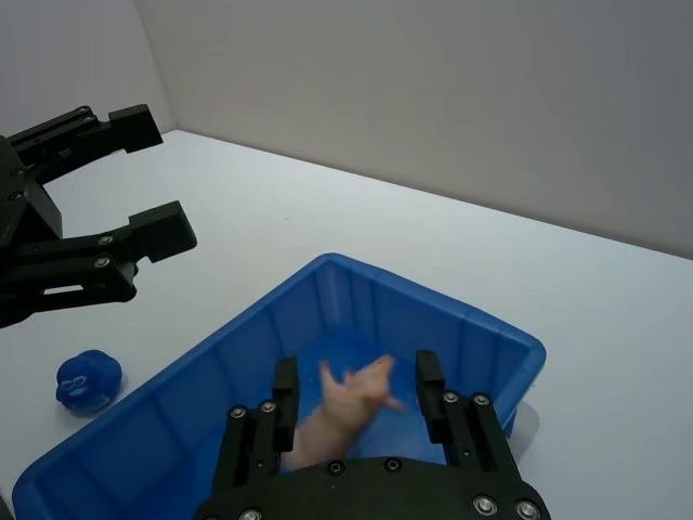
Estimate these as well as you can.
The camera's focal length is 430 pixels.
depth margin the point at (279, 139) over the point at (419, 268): 261 mm
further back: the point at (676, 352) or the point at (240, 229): The point at (240, 229)
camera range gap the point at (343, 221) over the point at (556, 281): 125 mm
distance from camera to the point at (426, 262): 440 mm
